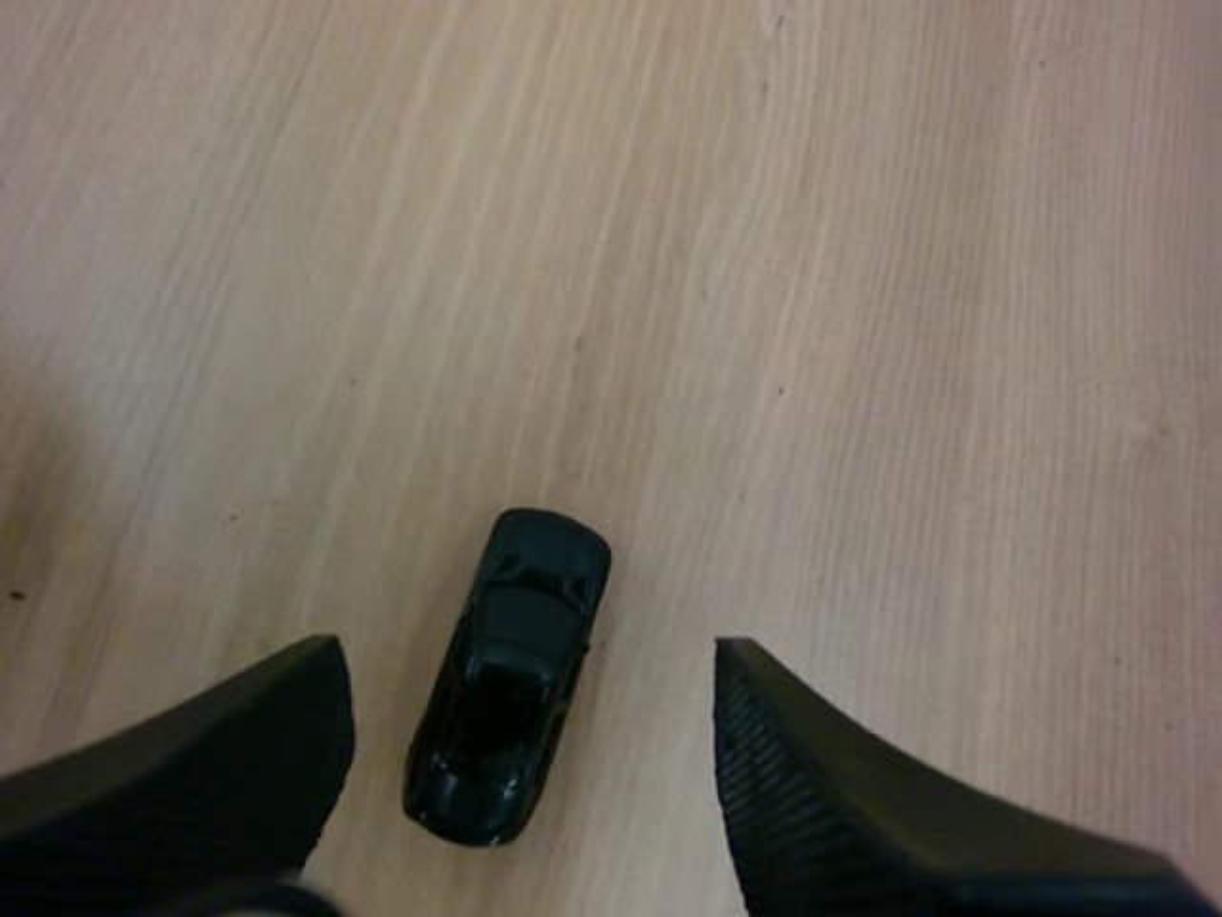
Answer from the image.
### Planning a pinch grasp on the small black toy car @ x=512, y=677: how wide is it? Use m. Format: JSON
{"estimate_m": 0.027}

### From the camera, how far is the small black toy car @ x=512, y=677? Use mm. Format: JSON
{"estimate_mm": 145}

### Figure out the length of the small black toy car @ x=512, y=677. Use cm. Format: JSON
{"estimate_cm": 6.8}

